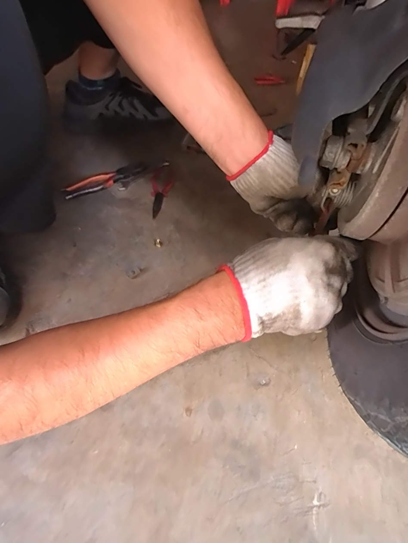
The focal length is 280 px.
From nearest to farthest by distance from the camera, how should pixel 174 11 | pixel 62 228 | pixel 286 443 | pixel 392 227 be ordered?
pixel 392 227
pixel 174 11
pixel 286 443
pixel 62 228

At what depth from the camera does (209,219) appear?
0.55 meters

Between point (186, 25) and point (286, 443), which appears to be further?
point (286, 443)

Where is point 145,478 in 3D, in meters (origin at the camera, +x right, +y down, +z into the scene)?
(-0.064, 0.228, 0.309)

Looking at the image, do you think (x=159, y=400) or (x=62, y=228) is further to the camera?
(x=62, y=228)

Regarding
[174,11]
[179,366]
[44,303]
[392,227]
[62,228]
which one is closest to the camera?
[392,227]

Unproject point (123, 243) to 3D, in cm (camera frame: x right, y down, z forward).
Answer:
(-14.7, -5.1, 51.6)

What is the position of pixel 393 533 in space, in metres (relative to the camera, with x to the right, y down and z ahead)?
(0.192, 0.267, 0.285)

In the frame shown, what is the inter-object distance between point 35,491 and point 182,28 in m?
0.49

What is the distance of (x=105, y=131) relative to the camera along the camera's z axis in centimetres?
74.2

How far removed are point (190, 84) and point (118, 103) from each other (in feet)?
1.72

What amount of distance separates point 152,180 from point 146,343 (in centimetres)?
49.1

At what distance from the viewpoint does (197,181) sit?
629 mm

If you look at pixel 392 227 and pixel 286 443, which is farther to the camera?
pixel 286 443

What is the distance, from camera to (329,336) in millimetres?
297

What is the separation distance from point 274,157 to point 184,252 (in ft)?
0.84

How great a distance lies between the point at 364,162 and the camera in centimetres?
22.2

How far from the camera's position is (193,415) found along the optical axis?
1.135 feet

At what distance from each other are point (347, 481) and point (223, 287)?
272 millimetres

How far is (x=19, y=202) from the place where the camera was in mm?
278

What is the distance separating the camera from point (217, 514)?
29.1 cm

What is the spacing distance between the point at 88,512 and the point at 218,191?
1.783ft

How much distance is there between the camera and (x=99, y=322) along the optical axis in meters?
0.23
